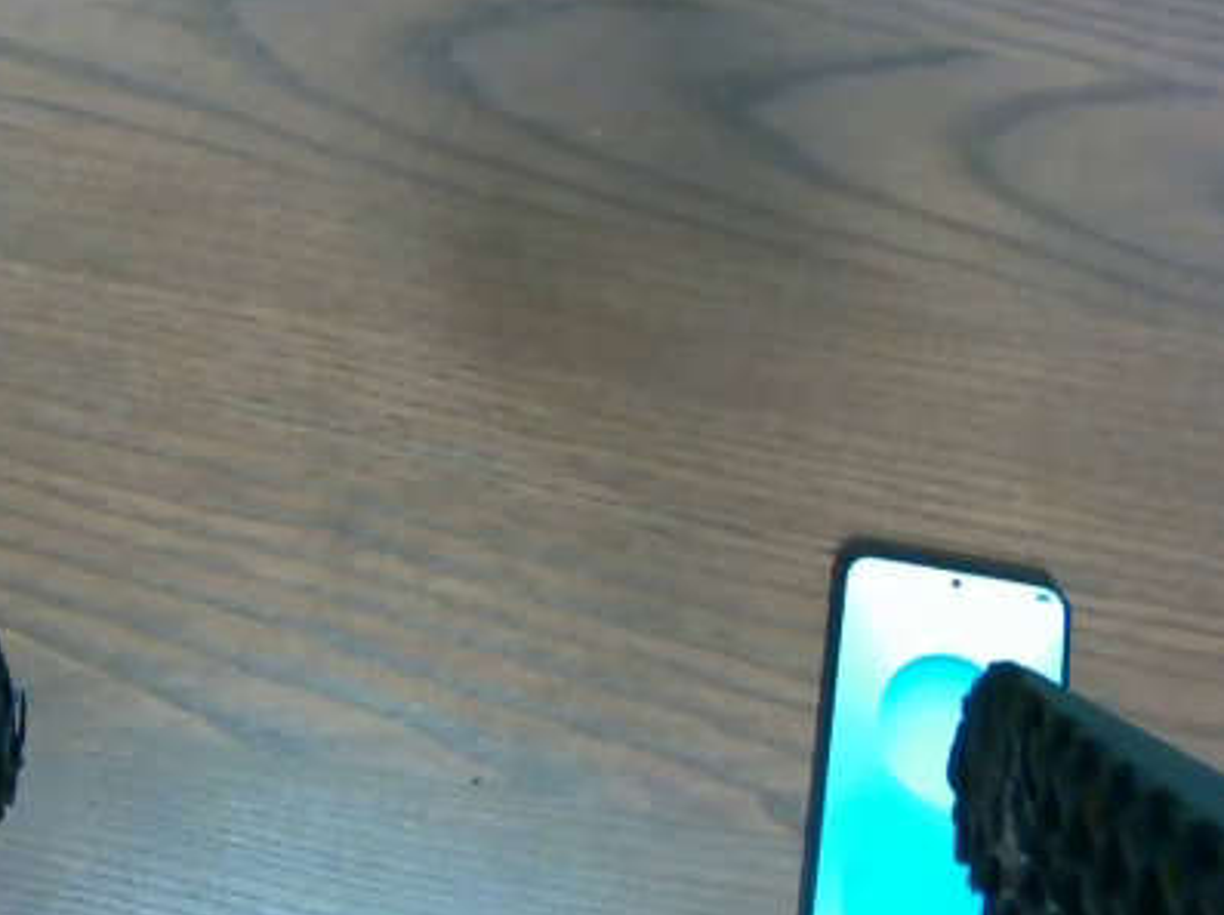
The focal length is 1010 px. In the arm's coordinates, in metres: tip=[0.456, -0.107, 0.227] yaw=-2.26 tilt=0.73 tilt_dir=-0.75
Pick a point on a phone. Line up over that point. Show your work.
Phone: at (941, 614)
Spot straight below the gripper: (441, 671)
Offset right in the picture ≈ 0.160 m
Offset up in the picture ≈ 0.018 m
Picture right, in the arm's axes = (cos(yaw), sin(yaw)) = (cos(-2.26), sin(-2.26)) = (-0.636, -0.772)
Picture up, in the arm's axes = (-sin(yaw), cos(yaw)) = (0.772, -0.636)
Move = offset right · picture right + offset up · picture up = 0.160 · (-0.636, -0.772) + 0.018 · (0.772, -0.636) = (-0.088, -0.135) m
Goal = tip + move = (0.456, -0.107) + (-0.088, -0.135) = (0.368, -0.242) m
Distance to move = √((-0.088)² + (-0.135)²) = 0.161 m
Already lined up (within 0.02 m)? 0.161 ≥ 0.02, so no
